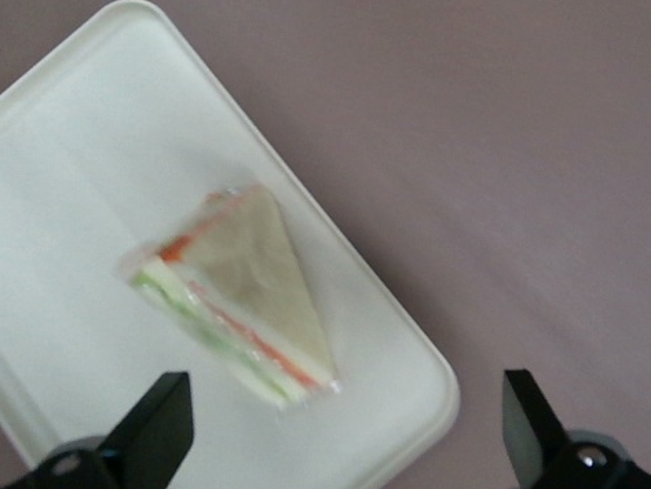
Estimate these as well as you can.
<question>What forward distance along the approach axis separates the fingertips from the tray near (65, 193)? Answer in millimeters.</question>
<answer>233 millimeters</answer>
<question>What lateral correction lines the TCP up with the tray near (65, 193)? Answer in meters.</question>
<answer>left 0.226 meters</answer>
